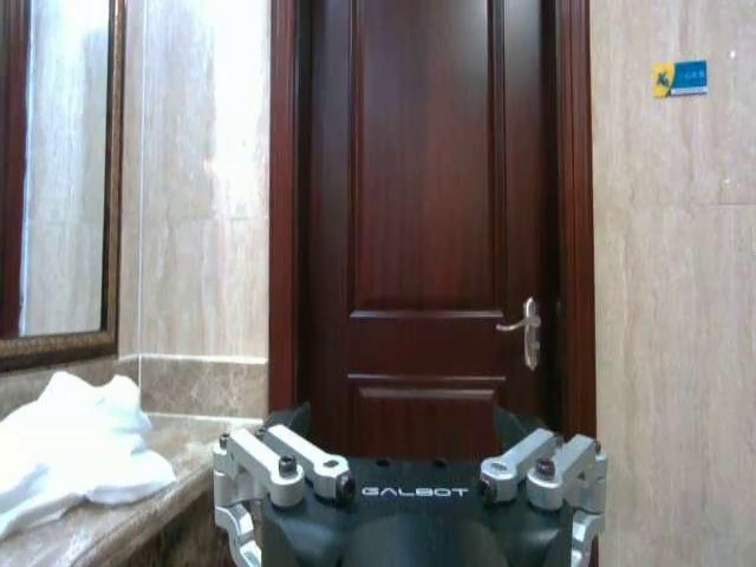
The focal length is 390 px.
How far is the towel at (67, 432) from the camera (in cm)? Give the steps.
Actual span ≈ 20.3 cm
Edges: (52, 377), (86, 500)
Span in pixels = √((86 − 52)² + (500 − 377)²) = 128 px
Depth = focal length × actual span / span in pixels = 390 × 20.3 / 128 = 61.9 cm
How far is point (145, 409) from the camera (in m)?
1.031
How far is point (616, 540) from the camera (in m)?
0.920
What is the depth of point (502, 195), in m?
1.066
